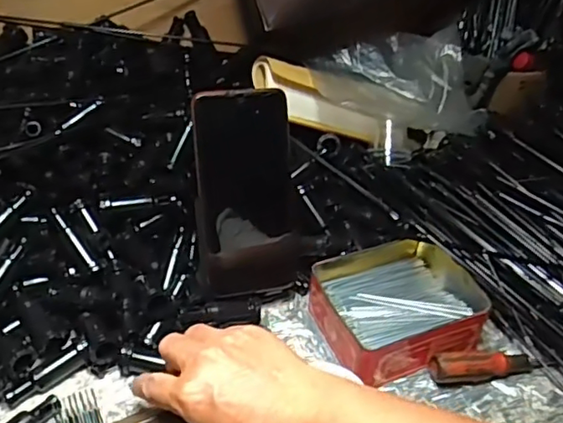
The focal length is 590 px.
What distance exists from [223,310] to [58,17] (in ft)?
1.218

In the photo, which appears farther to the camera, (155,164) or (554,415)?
(155,164)

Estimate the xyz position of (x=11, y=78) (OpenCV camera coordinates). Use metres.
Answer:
(-0.258, -0.127, 0.569)

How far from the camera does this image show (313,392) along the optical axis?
34.5 cm

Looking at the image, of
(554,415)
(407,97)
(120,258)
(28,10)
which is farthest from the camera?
(407,97)

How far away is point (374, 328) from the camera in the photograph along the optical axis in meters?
0.483

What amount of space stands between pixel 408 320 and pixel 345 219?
0.113 m

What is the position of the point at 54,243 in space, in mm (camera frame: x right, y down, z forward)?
(-188, 27, 494)

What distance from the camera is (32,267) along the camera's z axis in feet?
1.623

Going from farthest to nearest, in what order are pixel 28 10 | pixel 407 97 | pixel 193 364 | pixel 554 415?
pixel 407 97 > pixel 28 10 > pixel 554 415 > pixel 193 364

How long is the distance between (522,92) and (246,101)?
0.361 m

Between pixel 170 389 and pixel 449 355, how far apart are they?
8.61 inches

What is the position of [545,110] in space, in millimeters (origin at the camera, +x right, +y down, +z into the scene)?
(266, -102, 598)

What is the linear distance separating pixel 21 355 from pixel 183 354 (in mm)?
139

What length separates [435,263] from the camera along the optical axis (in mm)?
535

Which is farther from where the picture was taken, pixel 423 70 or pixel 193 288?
pixel 423 70

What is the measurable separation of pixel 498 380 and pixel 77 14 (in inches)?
21.56

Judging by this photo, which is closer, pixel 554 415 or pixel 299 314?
pixel 554 415

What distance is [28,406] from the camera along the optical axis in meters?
0.434

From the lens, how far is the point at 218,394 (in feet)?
1.153

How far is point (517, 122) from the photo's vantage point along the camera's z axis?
63.9cm

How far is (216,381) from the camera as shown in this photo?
35.6 cm

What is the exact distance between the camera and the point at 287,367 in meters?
0.366
